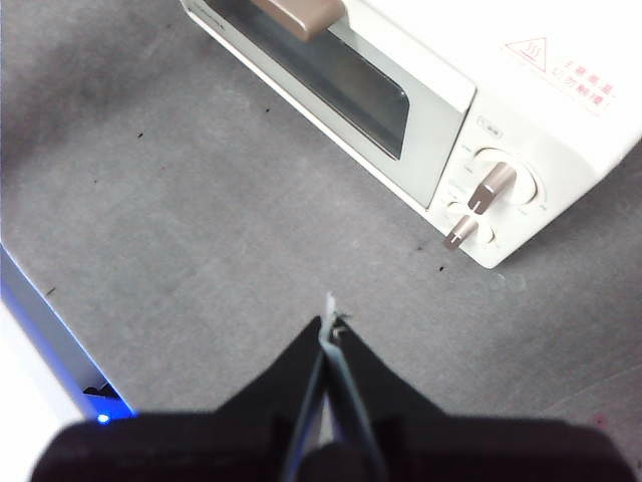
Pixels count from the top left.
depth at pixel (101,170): 16 inches
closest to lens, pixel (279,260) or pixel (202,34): pixel (279,260)
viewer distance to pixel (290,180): 16 inches
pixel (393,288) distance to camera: 15 inches
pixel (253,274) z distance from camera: 15 inches
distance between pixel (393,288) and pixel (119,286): 9 inches
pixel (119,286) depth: 15 inches
